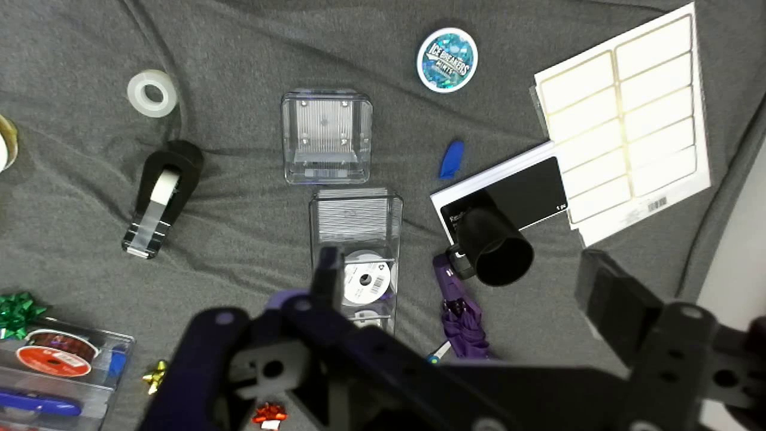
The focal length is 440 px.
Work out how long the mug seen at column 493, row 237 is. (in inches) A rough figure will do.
about 5 in

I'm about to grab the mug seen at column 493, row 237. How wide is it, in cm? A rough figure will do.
about 8 cm

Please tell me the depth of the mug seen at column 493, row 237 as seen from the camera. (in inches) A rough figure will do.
about 23 in

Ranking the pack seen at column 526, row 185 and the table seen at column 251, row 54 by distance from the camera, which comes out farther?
the pack

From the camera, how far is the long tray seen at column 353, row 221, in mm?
about 671 mm

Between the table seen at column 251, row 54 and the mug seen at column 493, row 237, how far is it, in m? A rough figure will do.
about 0.39 m

